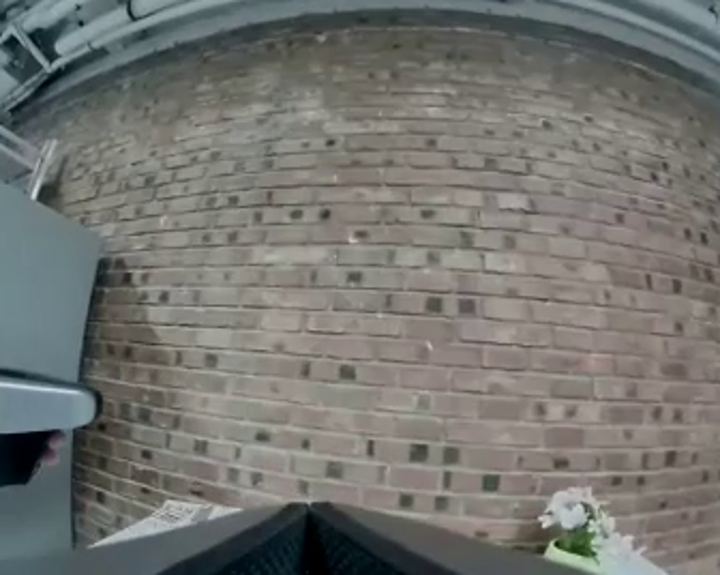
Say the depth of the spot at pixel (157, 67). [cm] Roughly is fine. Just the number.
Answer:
120
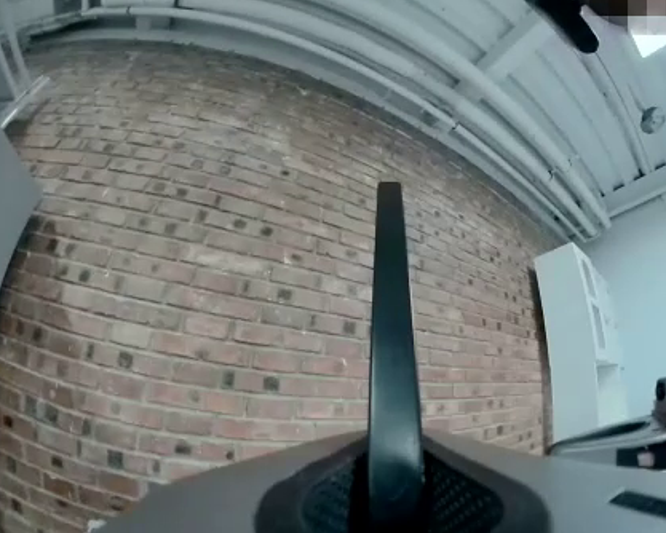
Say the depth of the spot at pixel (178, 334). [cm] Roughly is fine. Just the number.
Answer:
55
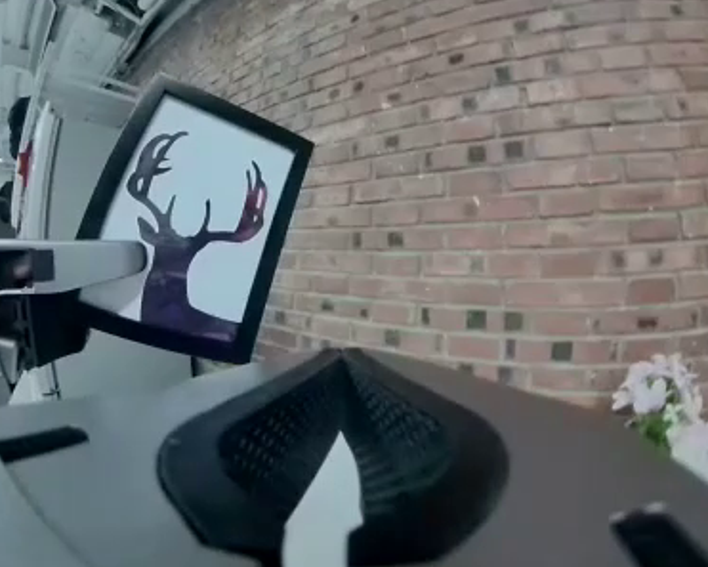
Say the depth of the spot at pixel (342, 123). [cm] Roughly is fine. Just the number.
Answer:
69
